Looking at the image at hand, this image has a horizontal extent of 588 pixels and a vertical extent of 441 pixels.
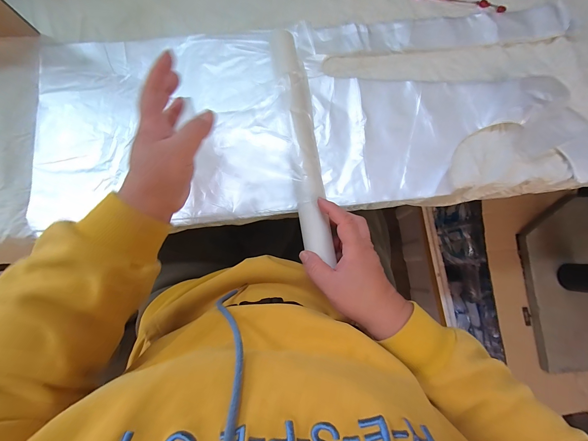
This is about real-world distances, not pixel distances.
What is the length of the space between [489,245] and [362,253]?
493 mm

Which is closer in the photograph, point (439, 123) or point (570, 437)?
point (570, 437)

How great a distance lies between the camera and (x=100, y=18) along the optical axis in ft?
1.437

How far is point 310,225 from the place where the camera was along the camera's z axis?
1.123 ft

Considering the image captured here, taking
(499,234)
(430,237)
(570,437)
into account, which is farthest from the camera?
(430,237)

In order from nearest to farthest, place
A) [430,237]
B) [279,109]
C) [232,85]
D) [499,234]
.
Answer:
1. [279,109]
2. [232,85]
3. [499,234]
4. [430,237]

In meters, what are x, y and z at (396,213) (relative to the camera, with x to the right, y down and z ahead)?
(0.375, -0.025, 0.965)

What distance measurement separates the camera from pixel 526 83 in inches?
15.15

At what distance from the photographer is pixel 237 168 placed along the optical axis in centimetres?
37.5

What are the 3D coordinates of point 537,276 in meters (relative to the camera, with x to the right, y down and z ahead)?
(0.553, 0.127, 0.598)

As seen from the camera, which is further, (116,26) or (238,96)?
(116,26)

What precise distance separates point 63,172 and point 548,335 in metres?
0.975

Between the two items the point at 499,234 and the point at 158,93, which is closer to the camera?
the point at 158,93

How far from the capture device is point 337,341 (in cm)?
26.4

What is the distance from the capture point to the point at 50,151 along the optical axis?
1.285 ft

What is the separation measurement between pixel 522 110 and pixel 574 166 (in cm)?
11.4

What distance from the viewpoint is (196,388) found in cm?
19.4

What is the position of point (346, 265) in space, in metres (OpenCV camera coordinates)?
(0.060, 0.050, 0.296)

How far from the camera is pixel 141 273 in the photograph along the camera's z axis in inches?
10.11

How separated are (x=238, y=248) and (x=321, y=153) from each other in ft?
0.932

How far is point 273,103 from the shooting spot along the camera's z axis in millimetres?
380

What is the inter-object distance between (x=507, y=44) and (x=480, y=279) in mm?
560

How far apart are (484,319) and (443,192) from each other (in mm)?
549
